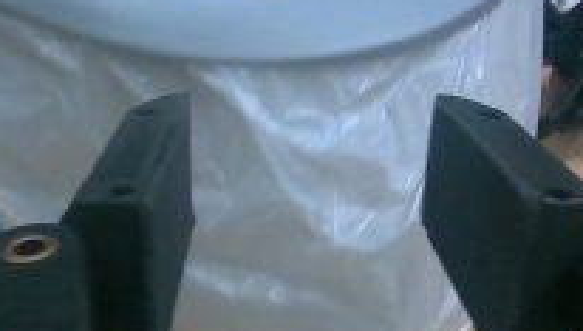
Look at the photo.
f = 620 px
the plastic bag located at (321,210) distance from lens: 6.2 inches
the spot at pixel (193,74) camera depth: 5.5 inches
measured depth of the spot at pixel (60,86): 6.1 inches
the spot at pixel (465,241) depth (from camera): 3.8 inches
the spot at pixel (290,18) camera range: 5.6 inches
straight-line distance the spot at pixel (24,267) to the plastic bag located at (321,210): 3.8 inches
depth at the spot at pixel (24,267): 2.6 inches
true distance the spot at pixel (287,38) to the spot at pixel (465,241): 2.6 inches
